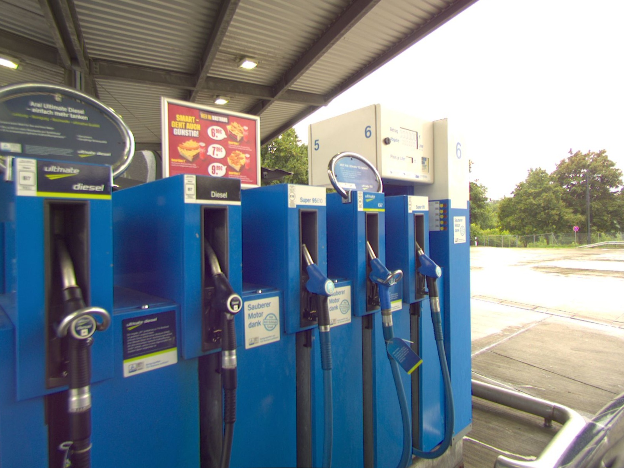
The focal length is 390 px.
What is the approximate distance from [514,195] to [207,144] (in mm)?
59819

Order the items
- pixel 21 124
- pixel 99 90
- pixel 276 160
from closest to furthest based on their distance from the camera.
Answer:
pixel 99 90 → pixel 276 160 → pixel 21 124

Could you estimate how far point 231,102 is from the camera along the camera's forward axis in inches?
61.8

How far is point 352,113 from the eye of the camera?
1994mm

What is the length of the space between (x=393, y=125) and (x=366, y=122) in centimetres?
19

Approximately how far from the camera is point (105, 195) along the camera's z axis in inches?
44.6

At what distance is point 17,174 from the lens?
6.71 feet

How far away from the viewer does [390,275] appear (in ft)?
42.2

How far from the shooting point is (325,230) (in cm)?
179

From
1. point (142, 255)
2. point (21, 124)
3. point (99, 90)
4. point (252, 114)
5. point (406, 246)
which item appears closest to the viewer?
point (99, 90)

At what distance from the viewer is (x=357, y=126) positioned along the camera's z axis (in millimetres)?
1988

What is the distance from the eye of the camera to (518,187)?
2199 inches

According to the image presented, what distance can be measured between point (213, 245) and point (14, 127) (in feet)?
49.8

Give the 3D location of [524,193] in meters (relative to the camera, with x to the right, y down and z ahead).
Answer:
(27.97, -5.16, 52.79)

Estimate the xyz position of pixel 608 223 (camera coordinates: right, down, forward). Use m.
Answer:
(37.59, -1.33, 51.43)

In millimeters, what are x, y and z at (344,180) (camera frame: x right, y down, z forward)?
(137, -220, 1661)

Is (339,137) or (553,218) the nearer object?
(339,137)

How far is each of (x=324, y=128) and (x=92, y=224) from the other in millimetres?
1415

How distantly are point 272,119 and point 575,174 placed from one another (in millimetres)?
63075

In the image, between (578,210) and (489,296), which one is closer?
(489,296)

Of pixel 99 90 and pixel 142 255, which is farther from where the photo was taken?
pixel 142 255

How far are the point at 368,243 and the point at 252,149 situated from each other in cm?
87

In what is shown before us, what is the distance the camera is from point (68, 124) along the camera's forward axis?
7.55 meters
